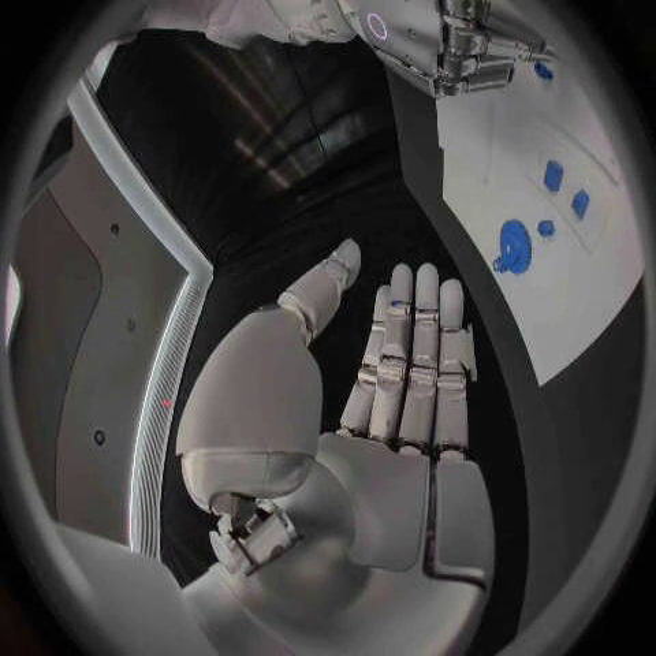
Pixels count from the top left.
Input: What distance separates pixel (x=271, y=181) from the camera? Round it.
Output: 40 inches
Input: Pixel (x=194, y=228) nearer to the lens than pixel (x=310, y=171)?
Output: no
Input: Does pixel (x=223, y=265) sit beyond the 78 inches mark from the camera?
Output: no
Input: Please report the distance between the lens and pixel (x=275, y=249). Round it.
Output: 43 inches
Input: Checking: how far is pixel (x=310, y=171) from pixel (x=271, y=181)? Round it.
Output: 10 inches
